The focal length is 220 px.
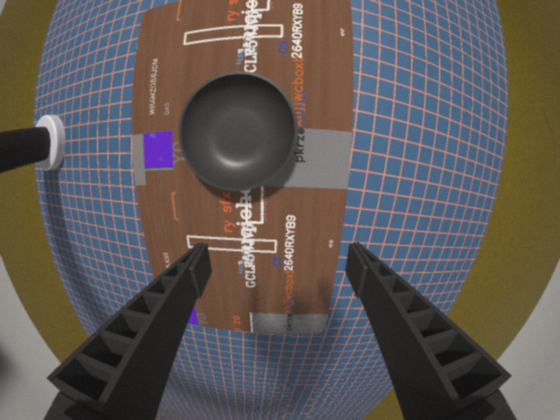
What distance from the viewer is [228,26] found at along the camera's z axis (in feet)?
0.608

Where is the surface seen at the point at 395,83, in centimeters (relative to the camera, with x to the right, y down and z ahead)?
(13.0, -14.3, 20.3)

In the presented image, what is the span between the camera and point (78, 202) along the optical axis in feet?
0.826

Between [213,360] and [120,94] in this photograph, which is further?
[213,360]

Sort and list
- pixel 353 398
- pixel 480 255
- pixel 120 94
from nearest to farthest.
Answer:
pixel 120 94 → pixel 353 398 → pixel 480 255

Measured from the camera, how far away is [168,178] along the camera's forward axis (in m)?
0.241

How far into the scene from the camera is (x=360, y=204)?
24.8 centimetres

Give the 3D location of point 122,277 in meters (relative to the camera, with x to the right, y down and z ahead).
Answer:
(-0.256, 0.110, 0.291)

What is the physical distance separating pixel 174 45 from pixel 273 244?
268mm

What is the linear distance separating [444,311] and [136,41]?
645 mm

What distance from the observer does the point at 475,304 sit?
1.503 metres

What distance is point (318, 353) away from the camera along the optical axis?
13.09 inches

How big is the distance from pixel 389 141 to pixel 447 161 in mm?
93

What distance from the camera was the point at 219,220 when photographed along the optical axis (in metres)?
0.256

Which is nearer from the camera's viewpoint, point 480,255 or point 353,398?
point 353,398

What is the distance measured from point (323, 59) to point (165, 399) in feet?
2.836

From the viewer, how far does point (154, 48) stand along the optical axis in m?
0.190
